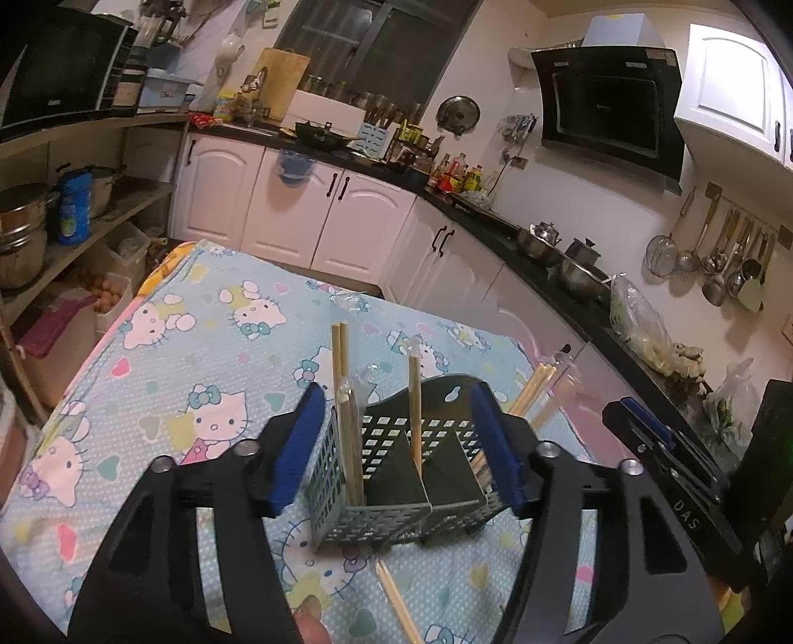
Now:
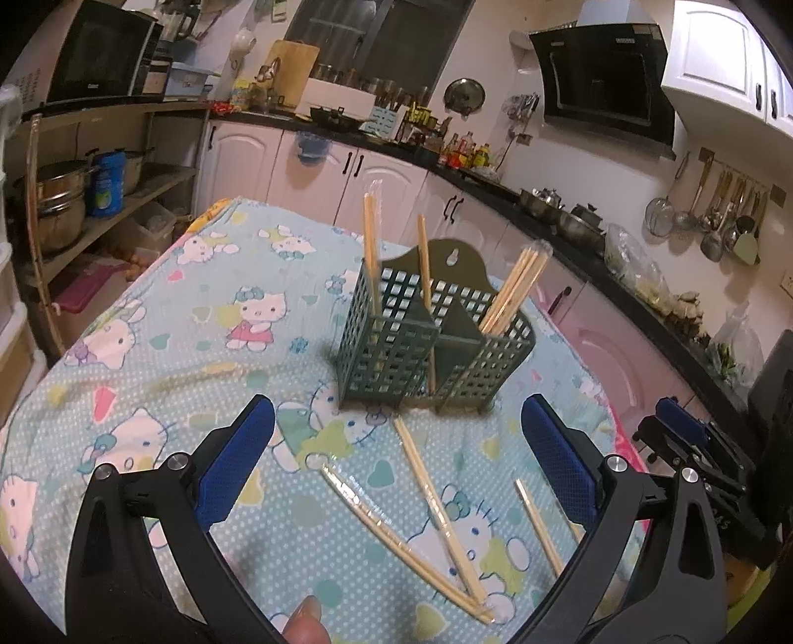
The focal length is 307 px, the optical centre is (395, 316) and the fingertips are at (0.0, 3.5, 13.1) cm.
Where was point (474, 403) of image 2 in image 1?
[463, 528]
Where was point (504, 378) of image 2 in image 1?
[501, 510]
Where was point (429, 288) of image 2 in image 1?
[419, 437]
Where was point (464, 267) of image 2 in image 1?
[465, 402]
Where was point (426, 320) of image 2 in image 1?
[416, 499]
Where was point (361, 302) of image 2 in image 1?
[336, 466]
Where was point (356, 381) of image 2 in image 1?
[332, 536]
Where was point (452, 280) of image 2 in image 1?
[448, 417]
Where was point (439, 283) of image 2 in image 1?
[433, 421]
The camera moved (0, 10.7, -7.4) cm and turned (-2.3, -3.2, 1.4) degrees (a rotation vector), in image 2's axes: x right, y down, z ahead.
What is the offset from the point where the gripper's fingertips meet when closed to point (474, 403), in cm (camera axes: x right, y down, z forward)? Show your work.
Same point in image 1: (463, 528)
Lens distortion: too large to triangulate
Estimated depth ≈ 33.5 cm
Right of the camera ≈ 9.0 cm
Down from the camera ≈ 10.1 cm
From the fingertips = (right, down, depth) − fingertips = (9.0, 10.1, 33.5) − (0.0, 3.5, 13.1) = (9.0, 6.6, 20.4) cm
Would closing now pinch that exact spot? no
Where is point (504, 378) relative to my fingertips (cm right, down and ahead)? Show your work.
Same point in image 1: (501, 510)
Lens distortion: too large to triangulate
Estimated depth ≈ 31.6 cm
Right of the camera ≈ 11.9 cm
Down from the camera ≈ 6.8 cm
From the fingertips = (right, down, depth) − fingertips = (11.9, 6.8, 31.6) − (0.0, 3.5, 13.1) = (11.9, 3.3, 18.5) cm
Would closing now pinch that exact spot? no
